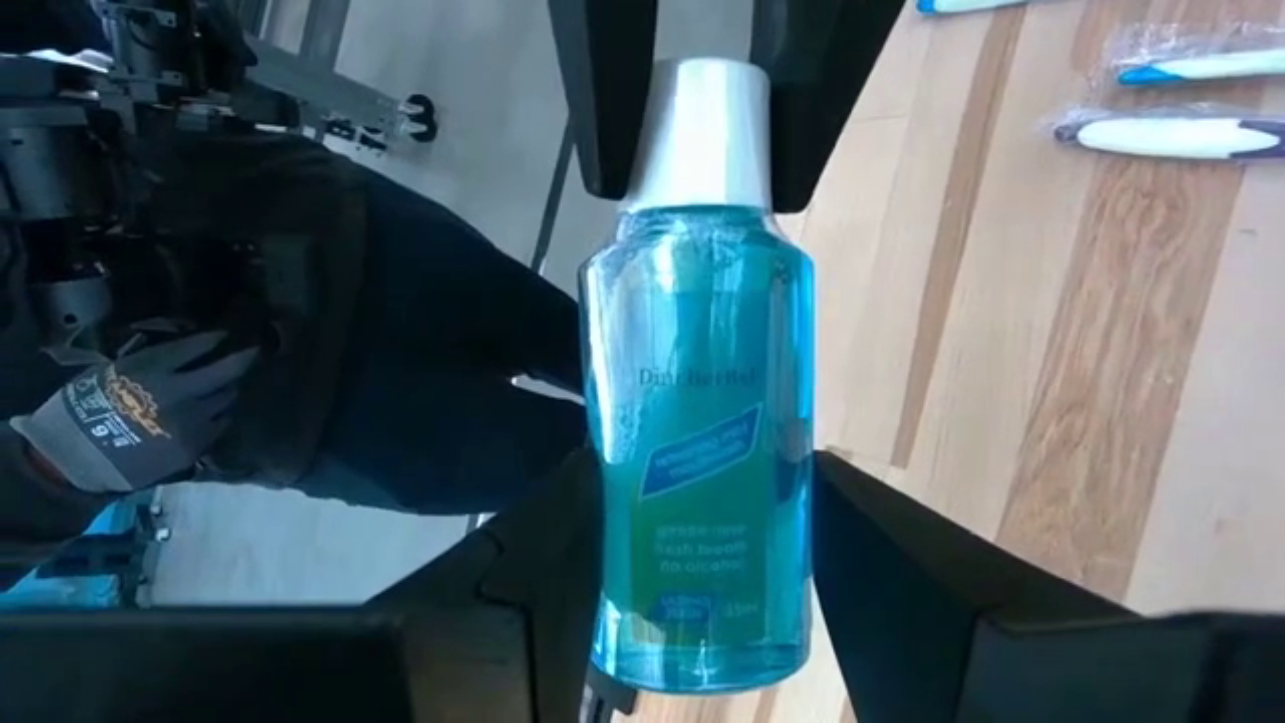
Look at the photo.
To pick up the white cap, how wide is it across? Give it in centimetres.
1.7 centimeters
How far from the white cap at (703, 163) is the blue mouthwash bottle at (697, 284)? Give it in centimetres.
1.6 centimeters
